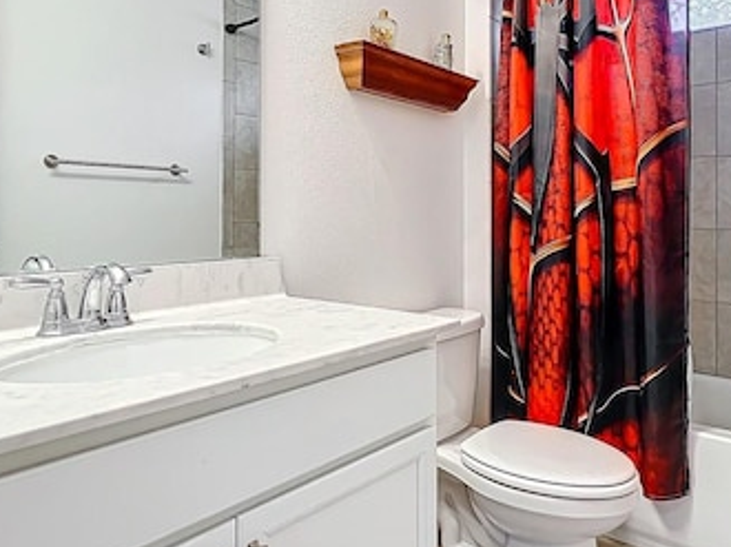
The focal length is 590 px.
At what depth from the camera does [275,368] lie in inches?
31.8

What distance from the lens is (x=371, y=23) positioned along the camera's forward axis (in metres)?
1.66

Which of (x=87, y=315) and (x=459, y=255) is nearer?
(x=87, y=315)

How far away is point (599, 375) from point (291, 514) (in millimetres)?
1143

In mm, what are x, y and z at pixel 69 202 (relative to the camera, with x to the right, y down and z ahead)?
(-536, -140, 1178)

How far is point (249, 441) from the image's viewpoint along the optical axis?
82 centimetres

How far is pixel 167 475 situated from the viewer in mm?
744

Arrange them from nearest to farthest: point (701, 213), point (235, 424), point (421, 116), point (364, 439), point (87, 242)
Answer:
point (235, 424)
point (364, 439)
point (87, 242)
point (421, 116)
point (701, 213)

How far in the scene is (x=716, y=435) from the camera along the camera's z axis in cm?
161

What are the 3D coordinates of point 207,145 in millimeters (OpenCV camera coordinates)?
(-342, -293, 1360)

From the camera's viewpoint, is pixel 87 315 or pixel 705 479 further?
pixel 705 479

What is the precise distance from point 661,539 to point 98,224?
171 cm

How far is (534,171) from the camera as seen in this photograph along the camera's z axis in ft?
6.04

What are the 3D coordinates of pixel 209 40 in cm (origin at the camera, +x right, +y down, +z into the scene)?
(-34, -53, 134)

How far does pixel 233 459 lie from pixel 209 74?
35.0 inches

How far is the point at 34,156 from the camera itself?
1132 millimetres

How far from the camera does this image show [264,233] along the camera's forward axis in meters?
1.45

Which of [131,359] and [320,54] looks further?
[320,54]

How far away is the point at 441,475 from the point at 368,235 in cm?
72

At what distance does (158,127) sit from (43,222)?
303mm

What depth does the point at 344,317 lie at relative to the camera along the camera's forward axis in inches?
46.1

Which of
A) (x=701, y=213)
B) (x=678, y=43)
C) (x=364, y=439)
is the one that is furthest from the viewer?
(x=701, y=213)

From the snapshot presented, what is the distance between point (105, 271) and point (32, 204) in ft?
0.56
